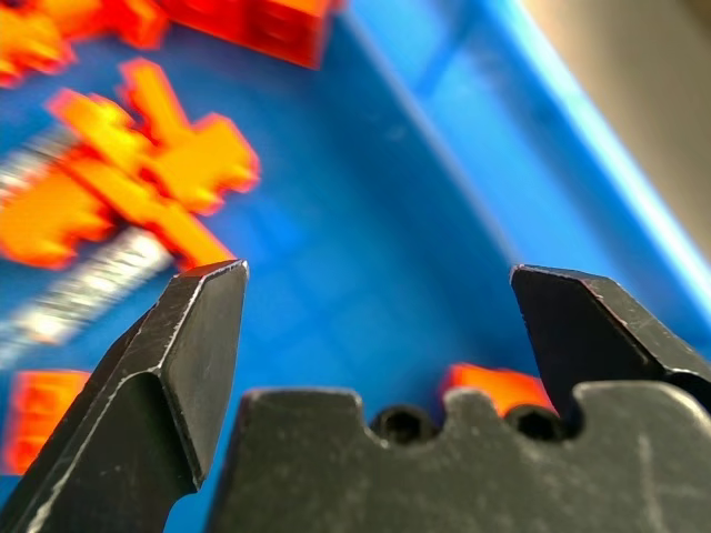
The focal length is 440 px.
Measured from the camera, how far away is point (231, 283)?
0.09 metres

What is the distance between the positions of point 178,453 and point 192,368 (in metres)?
0.01

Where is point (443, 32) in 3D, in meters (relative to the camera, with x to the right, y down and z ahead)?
(0.028, -0.071, 0.131)

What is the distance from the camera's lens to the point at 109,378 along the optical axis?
2.27 inches

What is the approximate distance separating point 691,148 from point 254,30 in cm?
18.1

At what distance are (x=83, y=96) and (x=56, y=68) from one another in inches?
0.51

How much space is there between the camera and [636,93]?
0.601 feet

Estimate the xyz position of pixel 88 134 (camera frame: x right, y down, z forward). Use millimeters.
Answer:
(-79, -40, 131)

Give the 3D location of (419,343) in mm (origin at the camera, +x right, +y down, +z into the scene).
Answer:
(24, 27, 151)

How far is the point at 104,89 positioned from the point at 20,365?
9.7 centimetres

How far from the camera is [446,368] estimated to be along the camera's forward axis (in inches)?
5.91

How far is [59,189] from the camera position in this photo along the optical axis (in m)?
0.13

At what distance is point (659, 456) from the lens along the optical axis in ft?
0.14

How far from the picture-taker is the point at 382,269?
156mm

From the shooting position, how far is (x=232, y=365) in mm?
92

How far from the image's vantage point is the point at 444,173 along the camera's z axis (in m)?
0.16

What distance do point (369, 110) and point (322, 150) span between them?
0.02 meters

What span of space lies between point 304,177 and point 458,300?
0.07 m
